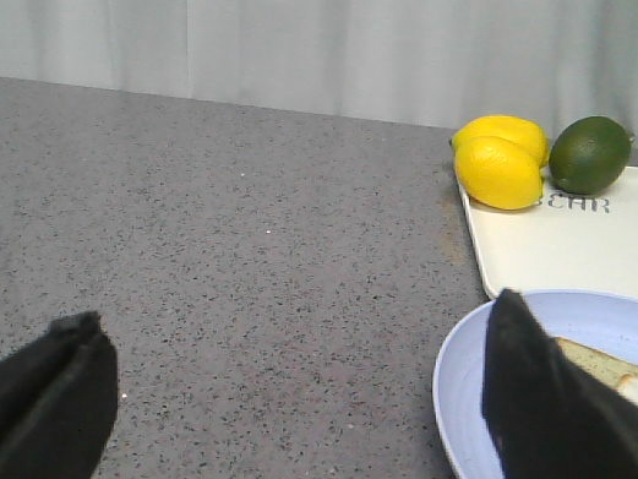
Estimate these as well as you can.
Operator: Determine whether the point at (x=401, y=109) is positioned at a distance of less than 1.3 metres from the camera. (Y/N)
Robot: Y
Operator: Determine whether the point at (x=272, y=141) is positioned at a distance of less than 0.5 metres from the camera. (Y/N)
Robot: N
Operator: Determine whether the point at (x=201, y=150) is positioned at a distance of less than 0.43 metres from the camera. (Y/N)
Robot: N
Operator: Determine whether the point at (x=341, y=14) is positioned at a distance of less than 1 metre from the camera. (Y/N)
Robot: Y
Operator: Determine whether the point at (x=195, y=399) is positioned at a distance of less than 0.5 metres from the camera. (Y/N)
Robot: Y
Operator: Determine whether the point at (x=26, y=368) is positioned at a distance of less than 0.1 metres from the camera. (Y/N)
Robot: Y
